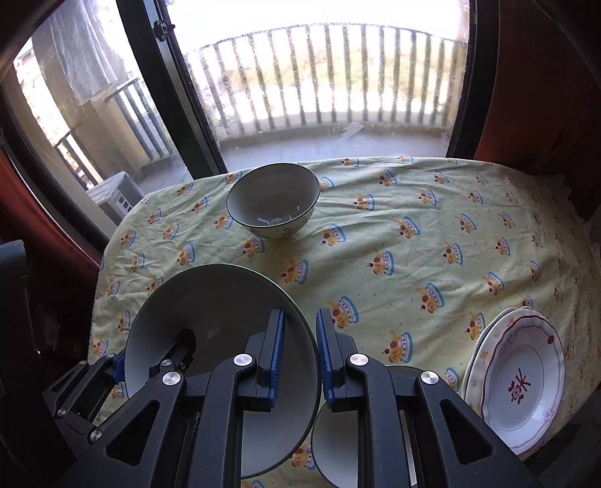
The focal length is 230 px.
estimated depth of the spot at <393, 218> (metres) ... 0.338
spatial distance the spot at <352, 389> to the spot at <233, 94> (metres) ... 0.649
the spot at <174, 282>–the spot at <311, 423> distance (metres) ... 0.113
